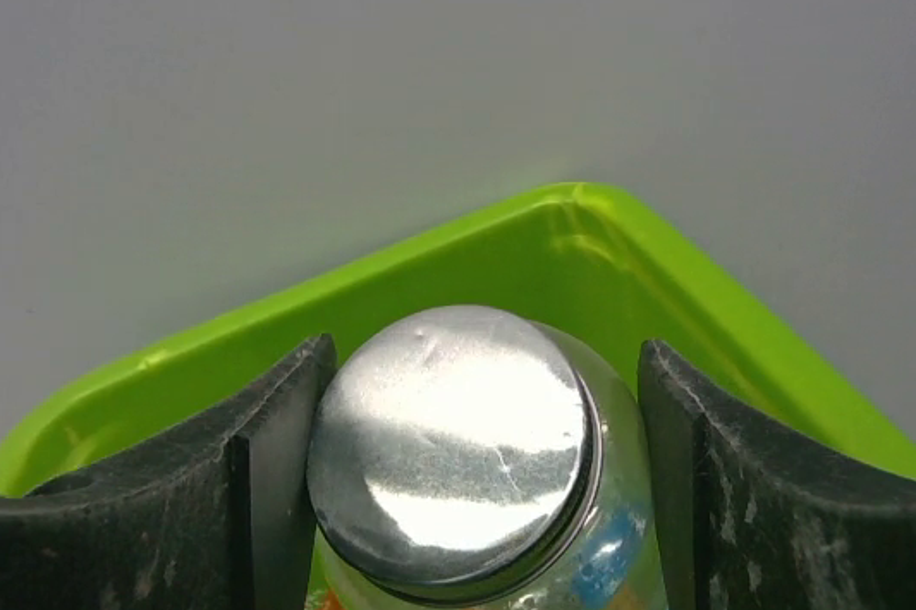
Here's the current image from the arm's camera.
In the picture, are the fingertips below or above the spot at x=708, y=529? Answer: above
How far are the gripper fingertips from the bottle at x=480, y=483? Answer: approx. 4.7 cm
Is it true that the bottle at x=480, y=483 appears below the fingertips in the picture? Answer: yes
